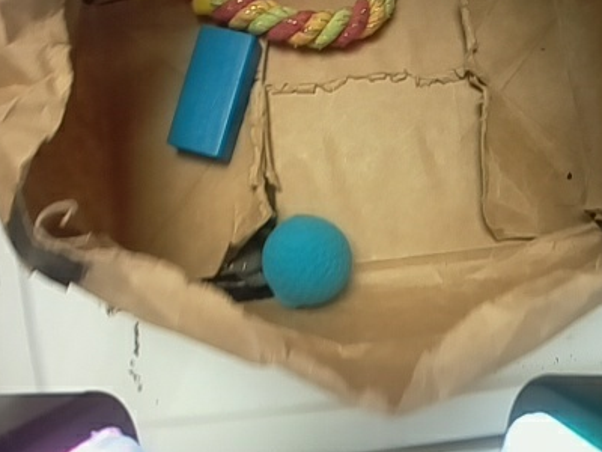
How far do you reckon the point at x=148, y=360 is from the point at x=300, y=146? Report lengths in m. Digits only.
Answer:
0.138
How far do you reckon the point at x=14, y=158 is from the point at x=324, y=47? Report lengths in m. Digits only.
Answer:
0.165
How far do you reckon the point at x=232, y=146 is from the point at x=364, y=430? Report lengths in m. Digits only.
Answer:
0.159
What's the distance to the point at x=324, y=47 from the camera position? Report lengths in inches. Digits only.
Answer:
10.1
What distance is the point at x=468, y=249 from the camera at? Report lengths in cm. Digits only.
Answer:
24.5
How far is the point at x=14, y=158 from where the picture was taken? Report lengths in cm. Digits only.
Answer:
14.3
